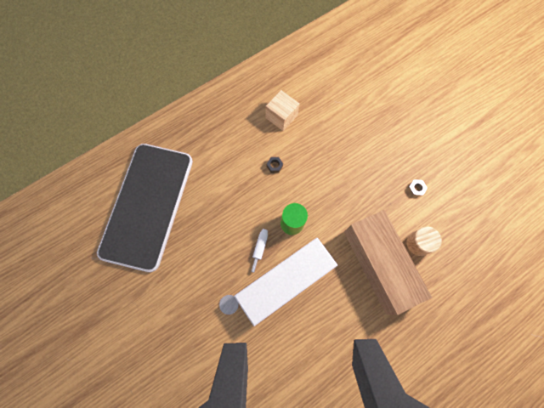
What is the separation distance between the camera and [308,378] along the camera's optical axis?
0.429 meters

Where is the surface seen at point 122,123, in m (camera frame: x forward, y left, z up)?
(1.481, 0.595, 0.320)

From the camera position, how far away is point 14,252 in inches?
18.12

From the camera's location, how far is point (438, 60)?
21.90 inches

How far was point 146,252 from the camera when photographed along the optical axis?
0.456 metres

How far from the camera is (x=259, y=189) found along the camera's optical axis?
492 millimetres

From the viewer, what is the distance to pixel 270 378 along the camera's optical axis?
428 mm

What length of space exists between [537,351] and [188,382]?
41.5cm

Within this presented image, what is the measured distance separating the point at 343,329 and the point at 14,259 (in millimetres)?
411

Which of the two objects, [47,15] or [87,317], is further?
[47,15]

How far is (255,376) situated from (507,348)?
30.2cm

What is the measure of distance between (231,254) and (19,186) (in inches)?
51.23

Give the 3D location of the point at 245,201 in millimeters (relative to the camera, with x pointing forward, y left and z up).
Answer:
(487, 35, 4)

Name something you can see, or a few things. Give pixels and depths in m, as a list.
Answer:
- cylinder [293,218]: 0.437 m
- coin [229,304]: 0.448 m
- block [285,281]: 0.431 m
- plug [259,247]: 0.459 m
- phone [145,208]: 0.472 m
- nut [273,169]: 0.489 m

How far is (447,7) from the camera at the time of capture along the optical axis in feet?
1.919

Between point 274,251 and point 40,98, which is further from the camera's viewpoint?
point 40,98

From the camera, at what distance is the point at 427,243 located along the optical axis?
44.7cm
